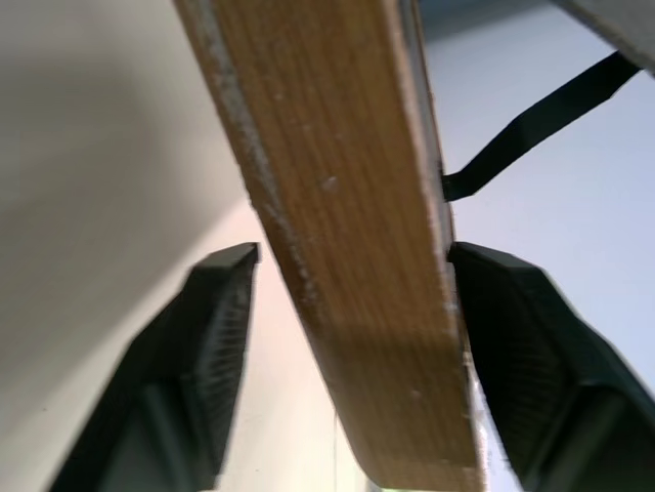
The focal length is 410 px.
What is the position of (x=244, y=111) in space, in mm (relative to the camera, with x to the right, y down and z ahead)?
(-15, -25, 75)

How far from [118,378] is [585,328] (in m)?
0.074

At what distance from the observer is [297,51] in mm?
66

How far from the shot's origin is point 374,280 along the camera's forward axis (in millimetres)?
75

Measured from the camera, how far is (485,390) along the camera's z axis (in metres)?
0.081

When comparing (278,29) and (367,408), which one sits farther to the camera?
(367,408)

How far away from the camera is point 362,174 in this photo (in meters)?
0.074

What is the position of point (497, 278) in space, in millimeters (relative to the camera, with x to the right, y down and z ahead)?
(34, 6, 78)

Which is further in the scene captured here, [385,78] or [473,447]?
[473,447]

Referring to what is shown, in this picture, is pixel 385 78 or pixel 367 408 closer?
pixel 385 78

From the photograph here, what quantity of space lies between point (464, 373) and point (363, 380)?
2.2cm

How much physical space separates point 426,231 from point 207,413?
0.049 metres

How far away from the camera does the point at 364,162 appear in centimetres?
7.3

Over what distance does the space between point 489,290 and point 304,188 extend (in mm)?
42

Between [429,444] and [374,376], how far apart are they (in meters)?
0.024

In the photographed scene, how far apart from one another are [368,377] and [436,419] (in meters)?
0.018

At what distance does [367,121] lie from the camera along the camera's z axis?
69 millimetres

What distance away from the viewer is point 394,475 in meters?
0.106

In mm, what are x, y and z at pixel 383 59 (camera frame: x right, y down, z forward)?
(10, -29, 64)

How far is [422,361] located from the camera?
0.265 feet

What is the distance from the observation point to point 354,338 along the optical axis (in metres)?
0.084
